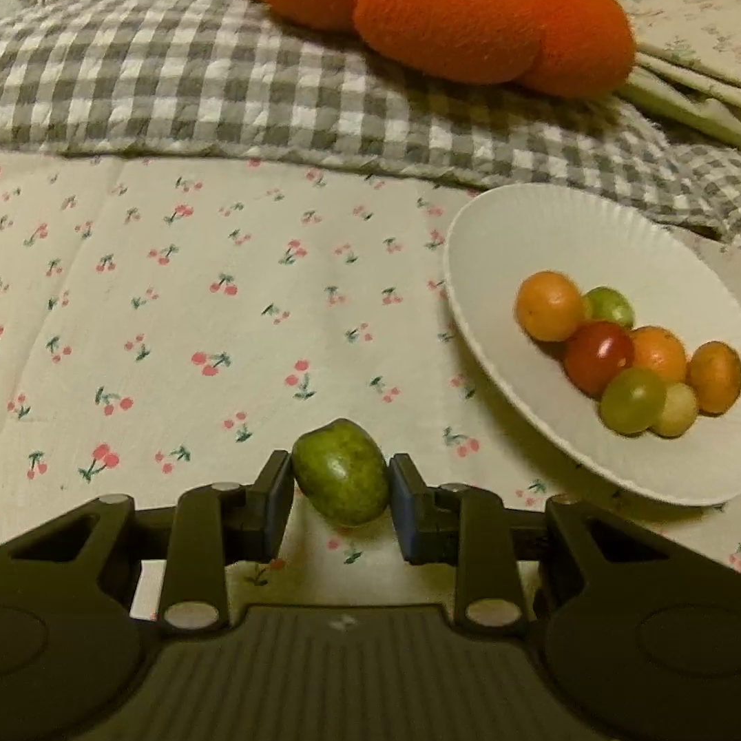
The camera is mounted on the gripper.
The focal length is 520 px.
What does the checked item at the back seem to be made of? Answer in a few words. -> Quilted fabric
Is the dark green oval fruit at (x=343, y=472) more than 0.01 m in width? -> Yes.
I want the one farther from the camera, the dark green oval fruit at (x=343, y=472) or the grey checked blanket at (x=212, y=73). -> grey checked blanket
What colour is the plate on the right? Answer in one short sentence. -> The plate is white.
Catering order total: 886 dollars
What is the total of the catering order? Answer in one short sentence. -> The catering order total is 886 dollars.
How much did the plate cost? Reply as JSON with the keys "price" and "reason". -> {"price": null, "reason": "The photo doesn't show what the plate cost, so I can't tell."}
